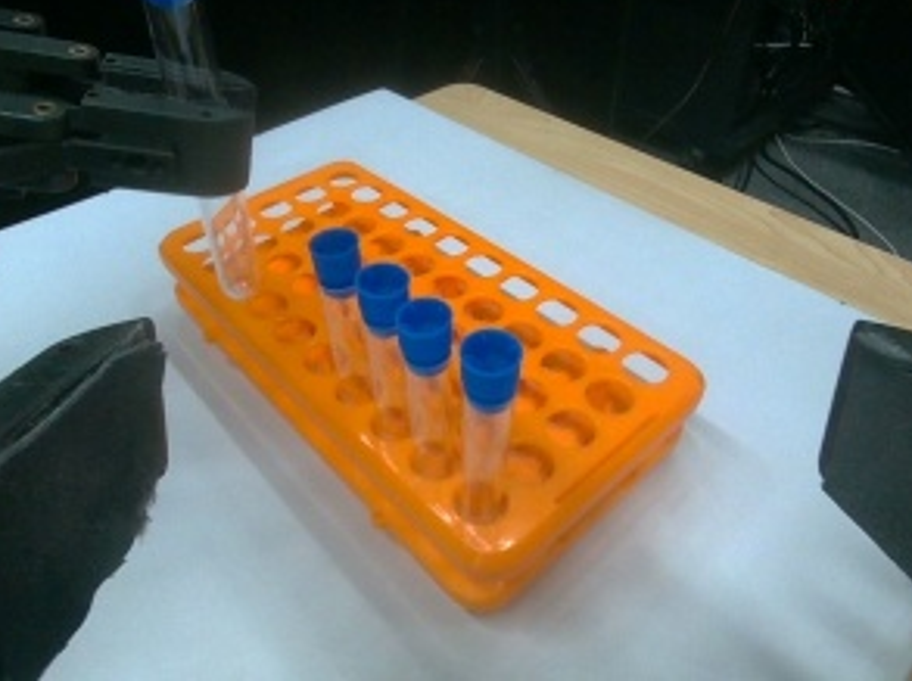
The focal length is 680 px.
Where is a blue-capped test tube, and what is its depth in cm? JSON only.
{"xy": [490, 346], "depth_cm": 17.6}
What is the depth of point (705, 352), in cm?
33.6
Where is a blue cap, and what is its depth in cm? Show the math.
Location: (424, 315)
Edge pixels: (423, 300), (423, 374)
Size in the image = 374 − 300 = 74 px
True size ≈ 2.1 cm
Distance = focal length × true size ÷ size in the image = 680 × 2.1 ÷ 74 = 19.3 cm
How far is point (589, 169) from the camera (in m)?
0.515
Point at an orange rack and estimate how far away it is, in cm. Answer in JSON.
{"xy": [608, 396], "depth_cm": 26.3}
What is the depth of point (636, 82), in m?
1.502
